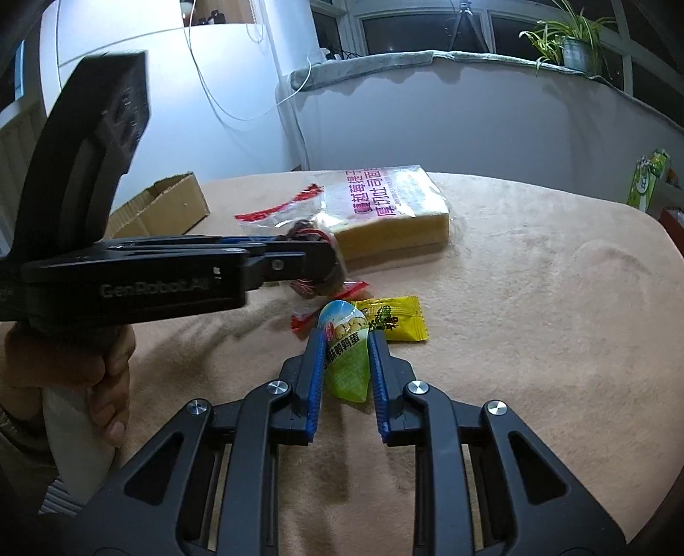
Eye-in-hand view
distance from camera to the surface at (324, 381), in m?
Roughly 0.128 meters.
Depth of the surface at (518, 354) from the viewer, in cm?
Roughly 11.6 centimeters.
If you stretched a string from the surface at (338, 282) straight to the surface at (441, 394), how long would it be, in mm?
Roughly 90 millimeters.
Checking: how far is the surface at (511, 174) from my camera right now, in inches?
Roughly 23.1 inches.
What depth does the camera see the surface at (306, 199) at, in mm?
Roughly 158 millimeters.
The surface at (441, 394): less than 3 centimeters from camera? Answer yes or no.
No.
